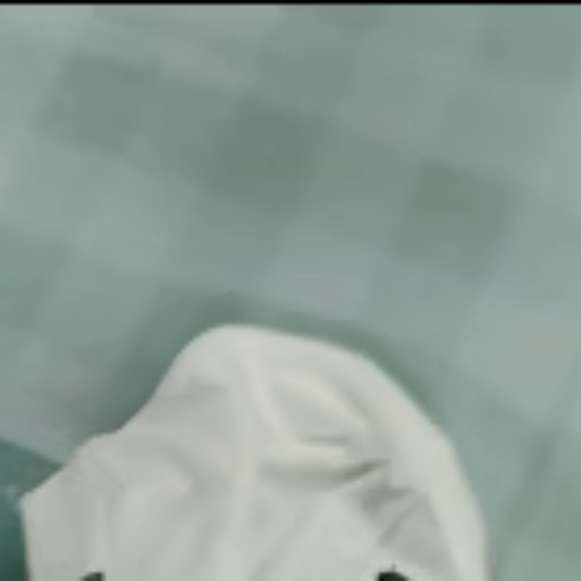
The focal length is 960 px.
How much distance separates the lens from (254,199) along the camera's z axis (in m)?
0.386

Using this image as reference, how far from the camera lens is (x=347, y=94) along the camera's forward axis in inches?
15.39

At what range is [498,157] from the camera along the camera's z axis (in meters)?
0.372

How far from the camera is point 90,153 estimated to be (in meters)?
0.403

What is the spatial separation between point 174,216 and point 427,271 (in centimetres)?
10.2

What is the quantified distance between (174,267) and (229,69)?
8.5 cm

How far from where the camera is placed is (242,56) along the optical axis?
404 mm

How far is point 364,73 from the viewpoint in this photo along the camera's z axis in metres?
0.392

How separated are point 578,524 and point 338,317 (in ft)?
0.368

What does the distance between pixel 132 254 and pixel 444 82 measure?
13.7 centimetres

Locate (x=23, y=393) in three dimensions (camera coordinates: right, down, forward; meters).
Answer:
(-0.106, 0.040, 0.375)

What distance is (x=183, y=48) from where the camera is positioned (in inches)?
16.15

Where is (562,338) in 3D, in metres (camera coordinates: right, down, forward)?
(0.096, 0.017, 0.348)

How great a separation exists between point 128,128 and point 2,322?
0.095 m

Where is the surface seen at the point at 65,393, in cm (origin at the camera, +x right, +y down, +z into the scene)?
(-8.8, 4.0, 37.2)

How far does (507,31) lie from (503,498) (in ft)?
0.580

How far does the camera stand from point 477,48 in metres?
0.386

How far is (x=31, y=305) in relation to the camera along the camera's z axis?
38.7 cm
